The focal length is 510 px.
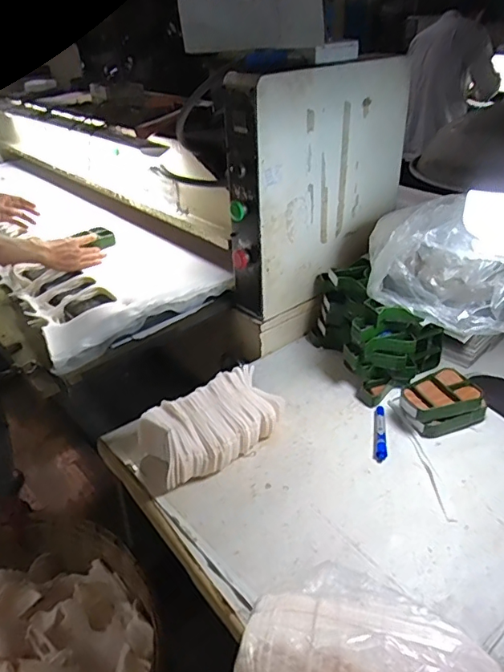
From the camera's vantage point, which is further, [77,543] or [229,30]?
[77,543]

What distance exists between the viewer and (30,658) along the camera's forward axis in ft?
3.121

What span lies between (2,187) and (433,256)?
1778mm

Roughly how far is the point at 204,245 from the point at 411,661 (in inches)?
37.97

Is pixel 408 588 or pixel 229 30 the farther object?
pixel 229 30

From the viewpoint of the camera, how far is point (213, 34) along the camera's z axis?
0.978 metres

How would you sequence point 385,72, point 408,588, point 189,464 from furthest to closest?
point 385,72
point 189,464
point 408,588

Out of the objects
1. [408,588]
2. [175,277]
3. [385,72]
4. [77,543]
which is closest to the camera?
[408,588]

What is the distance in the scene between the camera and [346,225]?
48.53 inches

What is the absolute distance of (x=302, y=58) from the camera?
0.991 meters

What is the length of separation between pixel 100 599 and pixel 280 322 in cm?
72.2

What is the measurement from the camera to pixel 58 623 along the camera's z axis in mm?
1033

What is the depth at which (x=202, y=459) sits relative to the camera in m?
0.861

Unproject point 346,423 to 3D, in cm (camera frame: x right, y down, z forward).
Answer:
(18.9, 17.4, 102.4)

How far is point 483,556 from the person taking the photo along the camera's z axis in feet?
2.488

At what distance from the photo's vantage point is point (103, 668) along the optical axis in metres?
0.969

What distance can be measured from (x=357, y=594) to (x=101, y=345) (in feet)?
2.278

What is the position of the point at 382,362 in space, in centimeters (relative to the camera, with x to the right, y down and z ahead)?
(27.0, 5.6, 106.0)

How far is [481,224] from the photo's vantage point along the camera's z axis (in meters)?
0.714

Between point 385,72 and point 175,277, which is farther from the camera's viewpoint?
point 175,277

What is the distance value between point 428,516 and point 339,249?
67.8 centimetres

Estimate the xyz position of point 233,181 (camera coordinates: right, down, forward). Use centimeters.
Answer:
(-3.7, -31.6, 104.6)

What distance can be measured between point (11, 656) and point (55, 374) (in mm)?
529
